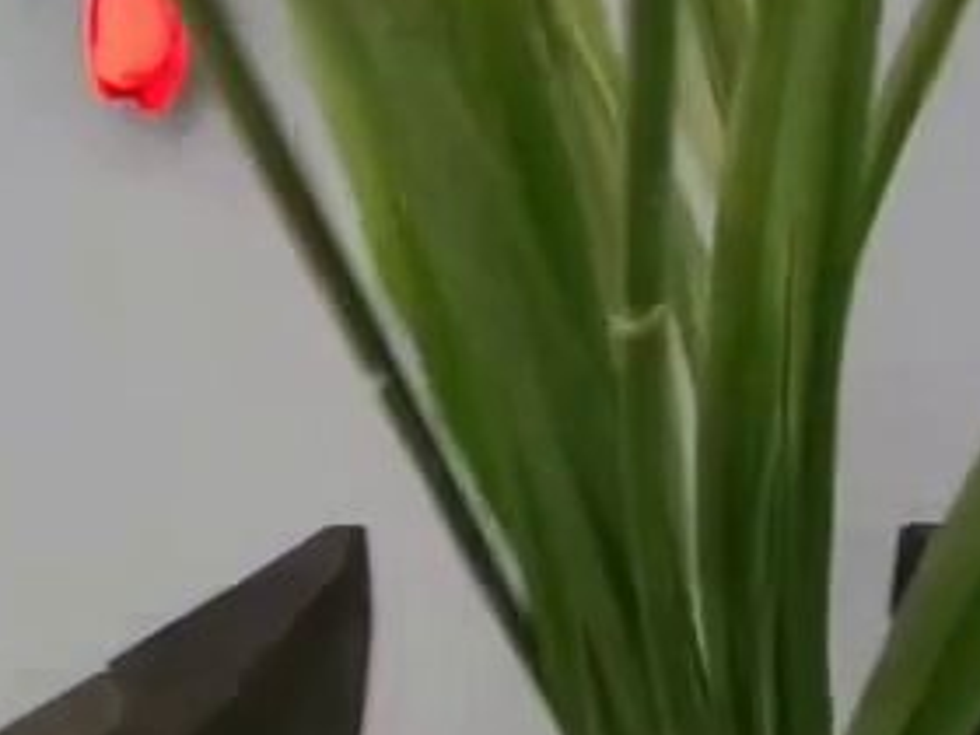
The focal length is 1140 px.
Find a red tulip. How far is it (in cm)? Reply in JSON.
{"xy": [134, 22], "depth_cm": 33.3}
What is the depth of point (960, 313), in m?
0.323
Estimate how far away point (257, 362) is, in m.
0.334
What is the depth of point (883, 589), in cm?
30.8
